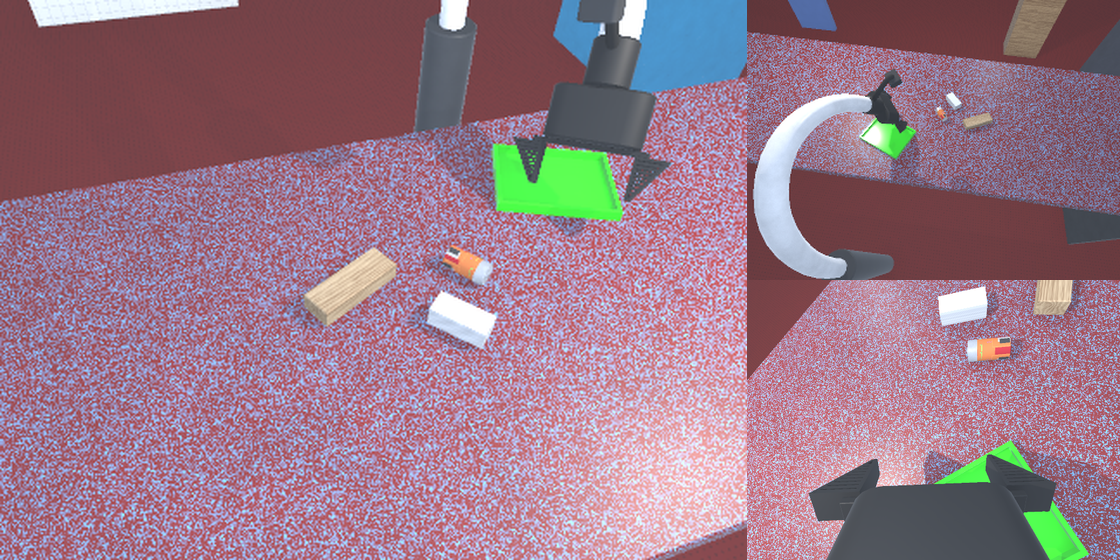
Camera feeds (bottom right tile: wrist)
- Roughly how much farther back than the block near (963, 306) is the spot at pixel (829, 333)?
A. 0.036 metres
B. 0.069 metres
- B
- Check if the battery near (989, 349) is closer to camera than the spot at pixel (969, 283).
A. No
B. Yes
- B
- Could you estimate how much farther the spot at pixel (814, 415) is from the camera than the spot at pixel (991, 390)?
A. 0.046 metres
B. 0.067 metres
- A
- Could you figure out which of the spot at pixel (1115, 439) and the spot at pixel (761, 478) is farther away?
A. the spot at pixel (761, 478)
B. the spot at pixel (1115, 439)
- A
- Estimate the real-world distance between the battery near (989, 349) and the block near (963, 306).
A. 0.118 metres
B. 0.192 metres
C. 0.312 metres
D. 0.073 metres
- D
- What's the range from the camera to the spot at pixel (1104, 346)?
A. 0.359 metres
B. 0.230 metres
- B
